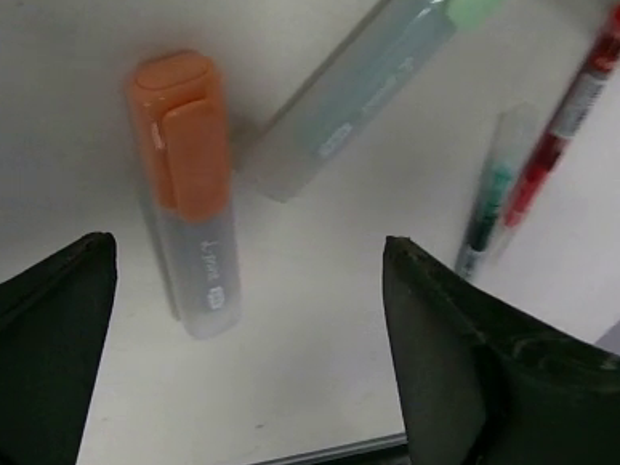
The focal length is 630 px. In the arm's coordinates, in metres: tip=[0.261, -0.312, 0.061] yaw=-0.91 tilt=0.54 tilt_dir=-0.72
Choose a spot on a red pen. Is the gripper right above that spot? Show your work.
Red pen: at (588, 84)
Going straight down, the gripper lands at: (197, 179)
Gap right in the image ≈ 0.170 m
Gap up in the image ≈ -0.034 m (as if seen from straight overhead; perspective puts the point's pixel above the landing spot)
Image right, in the arm's axes = (cos(yaw), sin(yaw)) = (cos(-0.91), sin(-0.91)) = (0.614, -0.790)
Image up, in the arm's axes = (-sin(yaw), cos(yaw)) = (0.790, 0.614)
Move = gap right × image right + gap up × image up = 0.170 × (0.614, -0.790) + (-0.034) × (0.790, 0.614) = (0.078, -0.155) m
New position = tip + move = (0.261, -0.312) + (0.078, -0.155) = (0.339, -0.467) m
Distance to move = √(0.078² + (-0.155)²) = 0.174 m
Lined up (within 0.02 m)? 0.174 ≥ 0.02, so no
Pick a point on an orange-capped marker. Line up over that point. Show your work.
Orange-capped marker: at (175, 92)
Going straight down, the gripper lands at: (197, 179)
Gap right in the image ≈ -0.002 m
Gap up in the image ≈ 0.027 m
Image right, in the arm's axes = (cos(yaw), sin(yaw)) = (cos(-0.91), sin(-0.91)) = (0.614, -0.790)
Image up, in the arm's axes = (-sin(yaw), cos(yaw)) = (0.790, 0.614)
Move = gap right × image right + gap up × image up = -0.002 × (0.614, -0.790) + 0.027 × (0.790, 0.614) = (0.020, 0.018) m
New position = tip + move = (0.261, -0.312) + (0.020, 0.018) = (0.281, -0.294) m
Distance to move = √(0.020² + 0.018²) = 0.027 m
Lined up already (within 0.02 m)? 0.027 ≥ 0.02, so no
